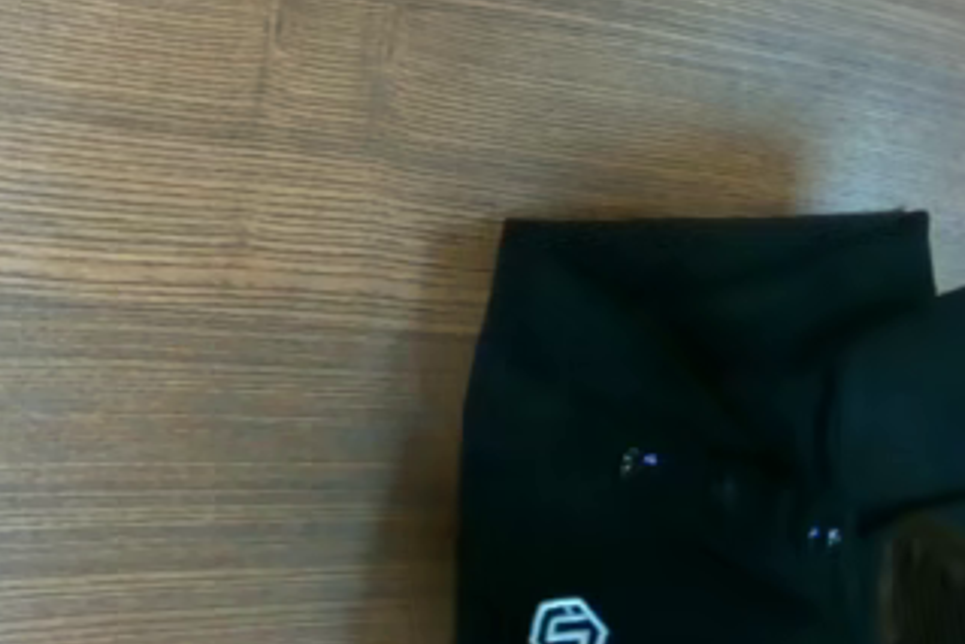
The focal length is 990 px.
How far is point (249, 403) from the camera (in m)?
0.304
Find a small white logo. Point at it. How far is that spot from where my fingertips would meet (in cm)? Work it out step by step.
Where the fingertips would meet: at (400, 560), depth ≈ 9.5 cm
Small white logo: at (567, 630), depth ≈ 31.3 cm
Ahead = object depth − fingertip depth = 31.3 − 9.5 = 21.8 cm
Right of the fingertips ≈ 5.1 cm
Down from the fingertips ≈ 10.0 cm
Total distance = √(ahead² + right² + down²) = √(21.8² + 5.1² + 10.0²) = 24.5 cm
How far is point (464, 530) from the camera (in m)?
0.320
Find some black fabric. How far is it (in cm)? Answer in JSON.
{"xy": [742, 394], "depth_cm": 32.8}
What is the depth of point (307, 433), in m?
0.311
